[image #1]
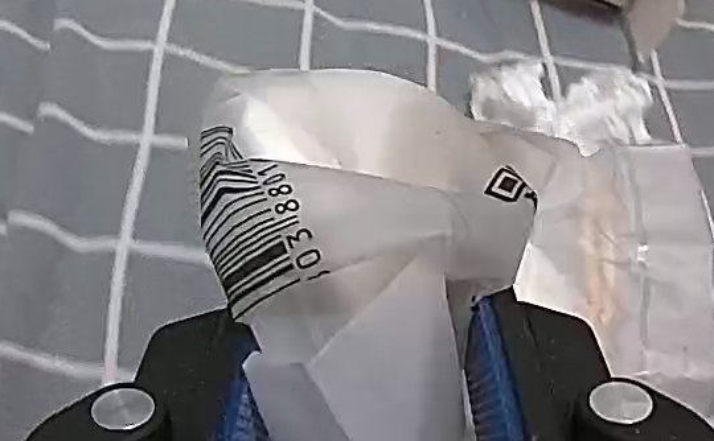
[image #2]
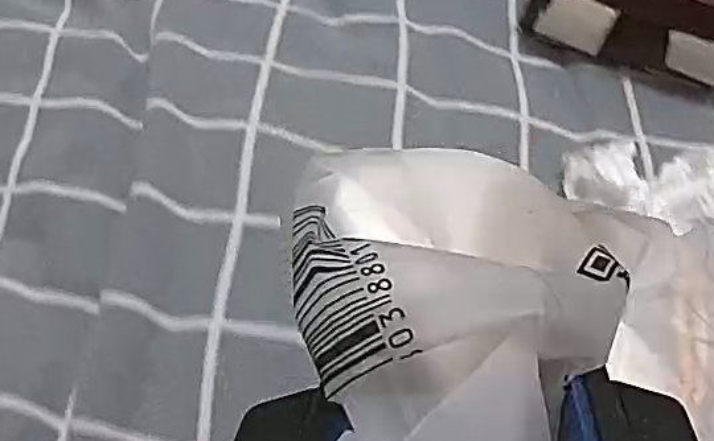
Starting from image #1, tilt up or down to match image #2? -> up
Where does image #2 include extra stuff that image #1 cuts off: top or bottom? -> top
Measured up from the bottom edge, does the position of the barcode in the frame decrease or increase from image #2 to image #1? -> increase
